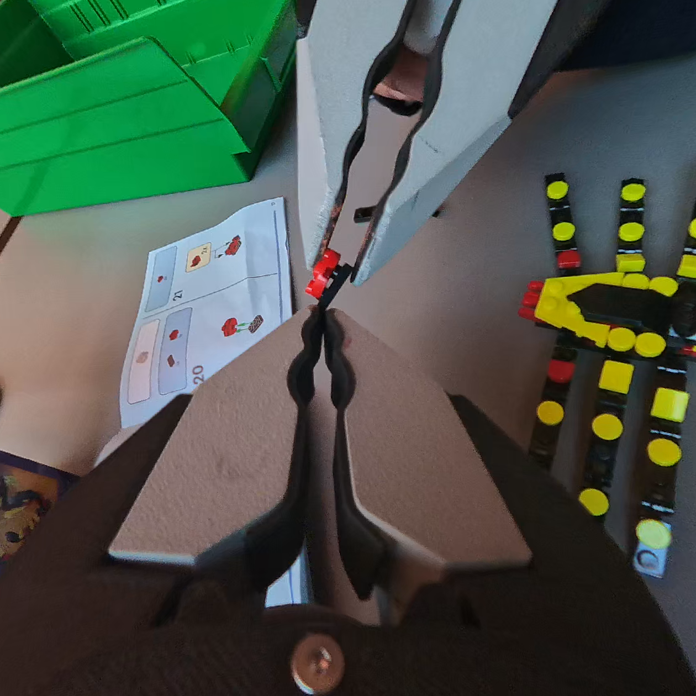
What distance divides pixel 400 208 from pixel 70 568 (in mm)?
113

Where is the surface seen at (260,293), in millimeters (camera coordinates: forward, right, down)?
(244, -49, -30)

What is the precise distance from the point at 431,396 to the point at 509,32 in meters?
0.106

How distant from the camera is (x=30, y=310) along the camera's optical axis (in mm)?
315

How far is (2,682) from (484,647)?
5.6cm

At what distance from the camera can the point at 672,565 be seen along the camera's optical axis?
13.7 centimetres

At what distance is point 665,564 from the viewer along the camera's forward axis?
5.43 inches

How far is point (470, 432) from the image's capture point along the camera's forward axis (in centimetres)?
8.7

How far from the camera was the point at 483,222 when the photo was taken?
22.4cm

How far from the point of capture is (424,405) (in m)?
0.093

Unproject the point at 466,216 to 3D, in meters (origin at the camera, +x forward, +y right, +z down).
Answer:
(0.229, 0.059, -0.066)

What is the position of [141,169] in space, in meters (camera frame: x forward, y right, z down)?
(0.310, -0.147, -0.126)

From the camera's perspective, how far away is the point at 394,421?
8.9 cm

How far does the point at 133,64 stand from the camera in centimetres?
22.9

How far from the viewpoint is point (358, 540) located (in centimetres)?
7.2
